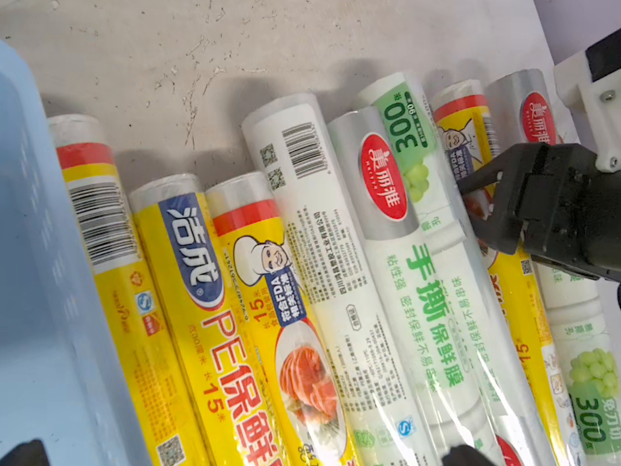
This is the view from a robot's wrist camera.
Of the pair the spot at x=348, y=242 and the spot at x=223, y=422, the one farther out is the spot at x=348, y=242.
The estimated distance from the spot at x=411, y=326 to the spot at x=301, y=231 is 8.8 centimetres.
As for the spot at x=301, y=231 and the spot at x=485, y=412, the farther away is the spot at x=485, y=412.
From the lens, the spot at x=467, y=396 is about 26.4 centimetres away.
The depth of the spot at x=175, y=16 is 25.2 centimetres.
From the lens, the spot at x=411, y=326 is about 25.8 centimetres away.
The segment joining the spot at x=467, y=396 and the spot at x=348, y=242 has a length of 11.7 centimetres.
